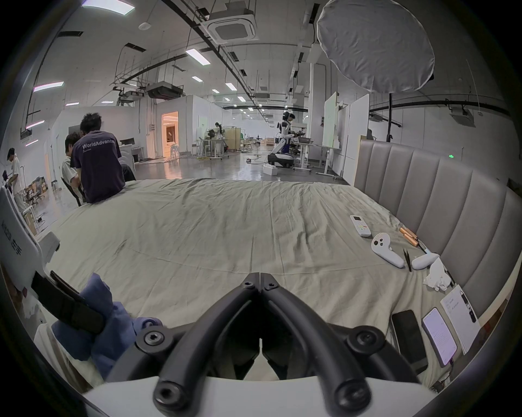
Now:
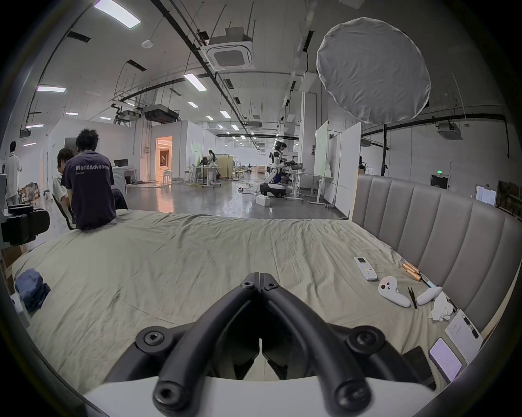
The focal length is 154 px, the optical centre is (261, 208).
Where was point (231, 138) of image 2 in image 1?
[238, 110]
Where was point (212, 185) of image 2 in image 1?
[220, 157]
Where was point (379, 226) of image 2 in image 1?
[379, 191]
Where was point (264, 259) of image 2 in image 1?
[261, 211]
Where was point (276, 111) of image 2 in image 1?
[284, 82]
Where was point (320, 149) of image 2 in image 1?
[329, 121]
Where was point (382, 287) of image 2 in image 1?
[375, 243]
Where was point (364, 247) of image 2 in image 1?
[363, 208]
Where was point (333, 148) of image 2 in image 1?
[341, 120]
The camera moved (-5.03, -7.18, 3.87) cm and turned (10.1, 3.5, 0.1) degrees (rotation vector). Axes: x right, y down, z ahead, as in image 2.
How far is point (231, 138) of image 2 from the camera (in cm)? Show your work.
In image 1: (238, 110)
Lens distortion: too large to triangulate
Depth by eye ~ 674.6 cm
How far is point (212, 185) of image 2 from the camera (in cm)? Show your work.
In image 1: (220, 157)
Lens distortion: small
Without the rotation = (220, 157) rotated by (-10.1, -3.5, -0.1) degrees = (212, 185)
Shift in x = 212 - 212 = 0 px, too small to triangulate
Depth by eye ~ 556.8 cm
